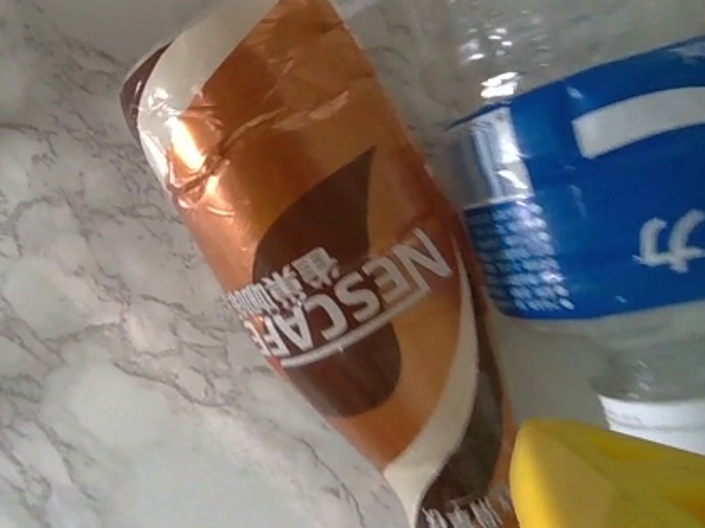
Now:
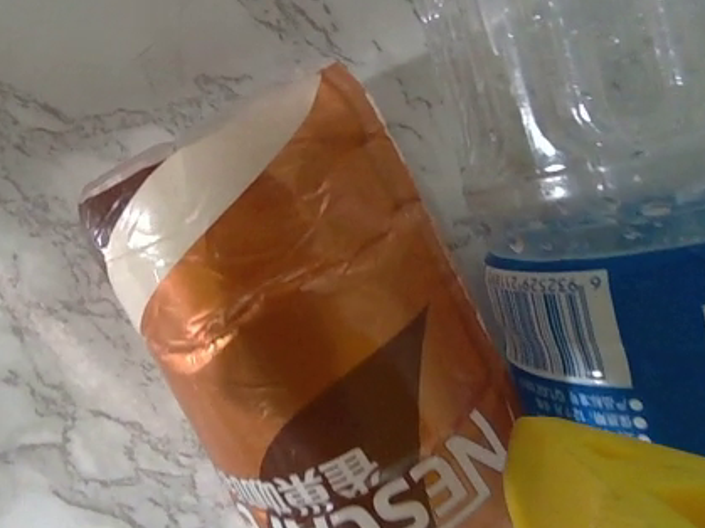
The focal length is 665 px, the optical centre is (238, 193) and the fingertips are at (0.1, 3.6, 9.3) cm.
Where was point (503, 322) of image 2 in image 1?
[452, 175]
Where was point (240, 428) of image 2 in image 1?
[234, 241]
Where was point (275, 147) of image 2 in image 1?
[249, 25]
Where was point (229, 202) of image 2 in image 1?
[217, 65]
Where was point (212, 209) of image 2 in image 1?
[206, 71]
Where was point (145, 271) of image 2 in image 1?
[162, 126]
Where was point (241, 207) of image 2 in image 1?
[225, 68]
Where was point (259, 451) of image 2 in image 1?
[249, 258]
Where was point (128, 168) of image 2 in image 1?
[148, 52]
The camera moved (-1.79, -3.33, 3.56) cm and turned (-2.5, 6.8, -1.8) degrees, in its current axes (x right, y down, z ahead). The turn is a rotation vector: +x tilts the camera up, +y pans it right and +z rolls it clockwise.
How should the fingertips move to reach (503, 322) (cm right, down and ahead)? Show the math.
Same point in image 1: (452, 175)
Lens distortion: small
Without the rotation = (452, 175) rotated by (2.5, -6.8, 1.8) degrees = (369, 152)
Shift in y = 152 - 322 = -170 px
Pixels from centre = 152 - 193 = -41 px
Depth = (focal length * move down - pixels from centre * move ahead) / shift = (665 * (-3.33) - (-41) * 3.56) / (-170) = (-2214.45 - (-145.96)) / (-170) = -2068.49 / (-170) = 12.2 cm
Right of the camera = (x - centre x) * depth / focal length = (503 - 238) * 12.2 / 665 = 4.9 cm
Down from the camera = (y - centre y) * depth / focal length = (322 - 193) * 12.2 / 665 = 2.4 cm
Offset = (right, down, depth) - fingertips = (4.9, 2.4, 12.2) - (0.1, 3.6, 9.3) = (4.8, -1.2, 2.9) cm
Is that point where the fingertips would close? no
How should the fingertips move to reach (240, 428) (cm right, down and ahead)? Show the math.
Same point in image 1: (234, 241)
Lens distortion: small
Without the rotation = (234, 241) rotated by (2.5, -6.8, 1.8) degrees = (154, 211)
Shift in y = 211 - 428 = -217 px
Pixels from centre = 211 - 193 = 18 px
Depth = (focal length * move down - pixels from centre * move ahead) / shift = (665 * (-3.33) - 18 * 3.56) / (-217) = (-2214.45 - 64.08) / (-217) = -2278.53 / (-217) = 10.5 cm
Right of the camera = (x - centre x) * depth / focal length = (240 - 238) * 10.5 / 665 = 0.0 cm
Down from the camera = (y - centre y) * depth / focal length = (428 - 193) * 10.5 / 665 = 3.7 cm
Offset = (right, down, depth) - fingertips = (0.0, 3.7, 10.5) - (0.1, 3.6, 9.3) = (-0.1, 0.1, 1.2) cm
Is that point where the fingertips would close? maybe
